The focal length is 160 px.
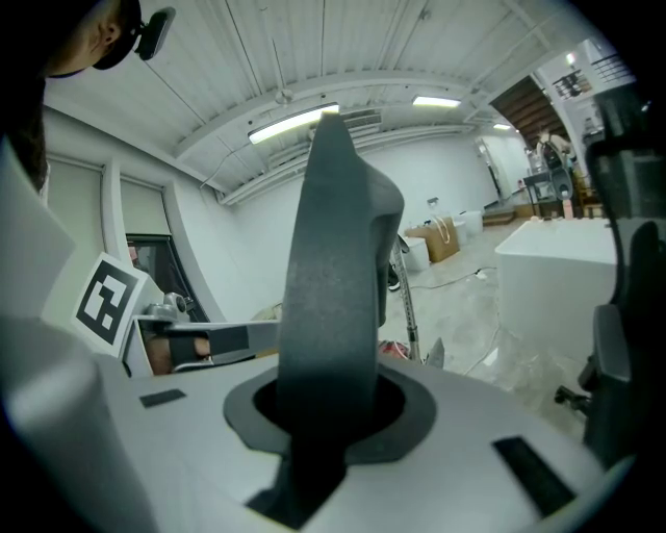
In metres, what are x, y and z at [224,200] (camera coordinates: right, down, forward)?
(-1.907, -1.187, 2.279)

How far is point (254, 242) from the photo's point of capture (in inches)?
111.52

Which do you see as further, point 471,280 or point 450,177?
point 450,177

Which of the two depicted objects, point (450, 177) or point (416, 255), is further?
point (450, 177)

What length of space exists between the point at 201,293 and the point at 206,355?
6.365 feet

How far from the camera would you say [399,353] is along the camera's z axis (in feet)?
2.04

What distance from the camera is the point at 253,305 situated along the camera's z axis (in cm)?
218.1

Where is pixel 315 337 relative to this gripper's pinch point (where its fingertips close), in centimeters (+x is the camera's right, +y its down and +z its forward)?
(0.0, -2.6, -4.7)

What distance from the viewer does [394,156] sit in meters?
2.79

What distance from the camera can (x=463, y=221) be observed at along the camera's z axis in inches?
100.91

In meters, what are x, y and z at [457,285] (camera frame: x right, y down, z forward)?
(1.415, 0.195, 1.533)

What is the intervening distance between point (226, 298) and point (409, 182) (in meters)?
3.81

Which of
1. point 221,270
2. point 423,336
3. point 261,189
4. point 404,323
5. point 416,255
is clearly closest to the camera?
point 423,336

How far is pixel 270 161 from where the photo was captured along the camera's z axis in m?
2.31

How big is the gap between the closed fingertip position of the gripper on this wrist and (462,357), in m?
1.20

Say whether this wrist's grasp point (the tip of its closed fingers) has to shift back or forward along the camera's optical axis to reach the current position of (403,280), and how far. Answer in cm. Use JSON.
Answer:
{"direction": "forward", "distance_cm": 39.5}

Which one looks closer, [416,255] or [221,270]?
[221,270]

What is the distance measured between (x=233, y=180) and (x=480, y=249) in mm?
4445

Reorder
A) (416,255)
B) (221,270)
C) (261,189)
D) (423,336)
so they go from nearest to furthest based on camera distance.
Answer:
(423,336), (221,270), (416,255), (261,189)

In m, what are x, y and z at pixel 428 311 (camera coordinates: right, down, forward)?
(0.940, 0.431, 1.409)

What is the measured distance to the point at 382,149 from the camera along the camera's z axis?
2760 mm

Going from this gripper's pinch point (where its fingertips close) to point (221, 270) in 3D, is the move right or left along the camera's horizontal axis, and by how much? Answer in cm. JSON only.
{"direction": "left", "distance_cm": 145.6}

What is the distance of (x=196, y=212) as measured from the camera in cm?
160.7

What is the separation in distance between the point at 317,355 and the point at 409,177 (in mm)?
3781

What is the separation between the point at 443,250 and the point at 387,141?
2.50m

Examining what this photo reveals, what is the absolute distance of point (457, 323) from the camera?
3.495 ft

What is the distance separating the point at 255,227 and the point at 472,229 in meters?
4.35
